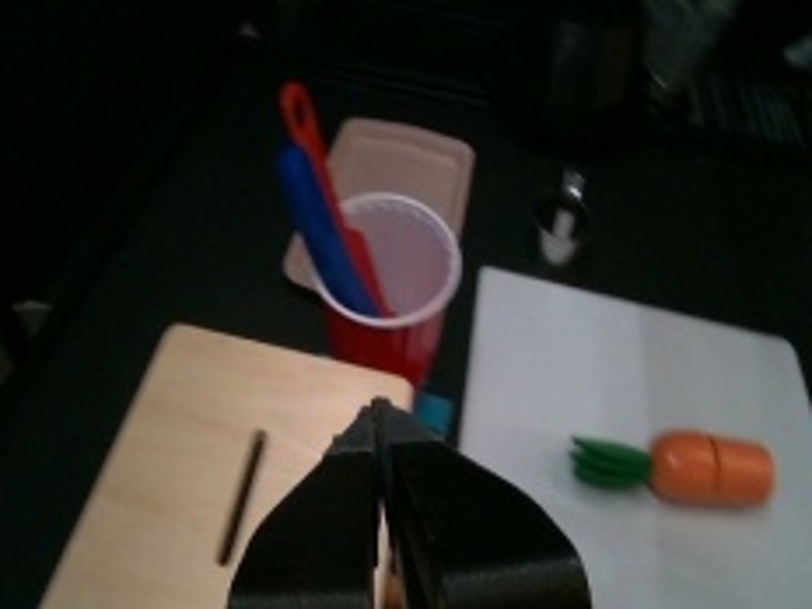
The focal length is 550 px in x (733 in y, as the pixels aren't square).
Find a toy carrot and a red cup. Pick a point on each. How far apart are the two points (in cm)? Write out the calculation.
Toy carrot: pixel (684, 467), depth ≈ 35.6 cm
Red cup: pixel (414, 257), depth ≈ 41.0 cm
Offset in the image plane ≈ 20.4 cm
Depth offset = 41.0 - 35.6 = 5.4 cm
Straight-line distance = sqrt(offset in the image plane^2 + depth offset^2) = sqrt(20.4^2 + 5.4^2) = 21.1 cm
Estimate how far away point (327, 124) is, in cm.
62.7
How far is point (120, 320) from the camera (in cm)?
46.6
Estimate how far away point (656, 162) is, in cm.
59.8
